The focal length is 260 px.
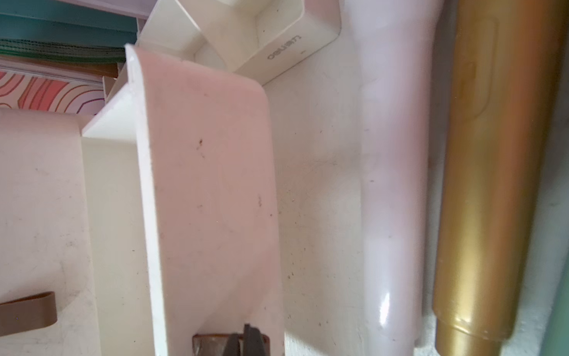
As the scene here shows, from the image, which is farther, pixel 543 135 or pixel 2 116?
pixel 2 116

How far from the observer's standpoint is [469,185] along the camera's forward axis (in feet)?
0.444

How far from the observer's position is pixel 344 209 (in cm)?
20.7

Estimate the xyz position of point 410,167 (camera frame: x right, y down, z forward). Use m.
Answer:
(0.066, -0.004, 0.155)

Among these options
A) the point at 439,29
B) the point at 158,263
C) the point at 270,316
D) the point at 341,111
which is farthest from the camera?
the point at 341,111

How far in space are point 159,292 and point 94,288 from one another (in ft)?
0.497

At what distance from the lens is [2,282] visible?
0.142 m

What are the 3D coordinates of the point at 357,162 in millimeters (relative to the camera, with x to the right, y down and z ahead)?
(51, -9, 199)

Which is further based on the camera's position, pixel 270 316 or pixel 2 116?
pixel 2 116

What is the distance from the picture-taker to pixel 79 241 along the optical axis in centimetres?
17.6

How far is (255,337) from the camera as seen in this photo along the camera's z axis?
0.084 m

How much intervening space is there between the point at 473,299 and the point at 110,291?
24.3 centimetres

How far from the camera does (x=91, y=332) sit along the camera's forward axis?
177 mm

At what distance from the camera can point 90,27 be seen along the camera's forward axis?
251 mm

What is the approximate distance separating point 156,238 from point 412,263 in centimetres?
14.1

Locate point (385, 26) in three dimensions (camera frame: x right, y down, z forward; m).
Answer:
(0.049, -0.071, 0.149)

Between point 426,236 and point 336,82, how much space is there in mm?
117

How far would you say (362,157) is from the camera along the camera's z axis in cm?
16.6

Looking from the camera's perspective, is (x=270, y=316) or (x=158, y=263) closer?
(x=158, y=263)

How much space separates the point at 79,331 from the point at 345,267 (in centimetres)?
21.4

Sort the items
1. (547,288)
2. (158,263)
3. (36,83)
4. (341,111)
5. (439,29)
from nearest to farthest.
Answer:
(158,263)
(547,288)
(439,29)
(341,111)
(36,83)

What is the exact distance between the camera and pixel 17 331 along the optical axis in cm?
14.2
